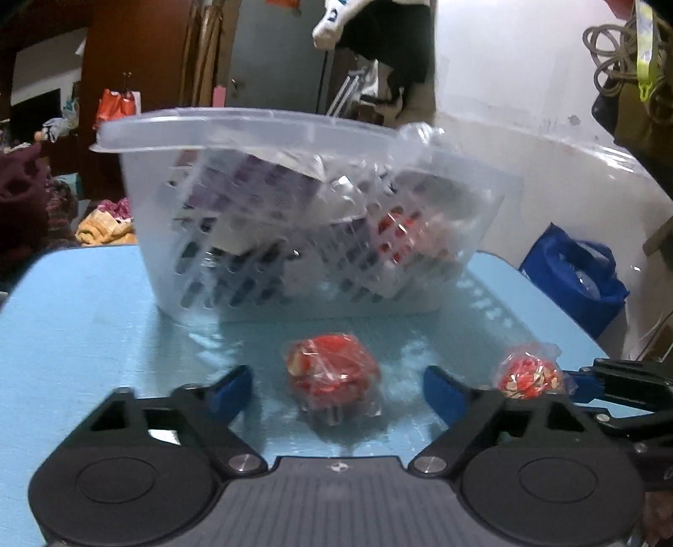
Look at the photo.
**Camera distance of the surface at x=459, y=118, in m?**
It's 0.91 metres away.

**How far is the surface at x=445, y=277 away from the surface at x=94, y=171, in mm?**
My estimate is 2422 millimetres.

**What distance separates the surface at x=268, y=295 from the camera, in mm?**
It's 200 millimetres away.

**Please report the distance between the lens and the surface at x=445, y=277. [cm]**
Maybe 24 centimetres.

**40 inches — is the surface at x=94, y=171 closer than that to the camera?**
Nope

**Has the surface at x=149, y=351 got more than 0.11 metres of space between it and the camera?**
Yep

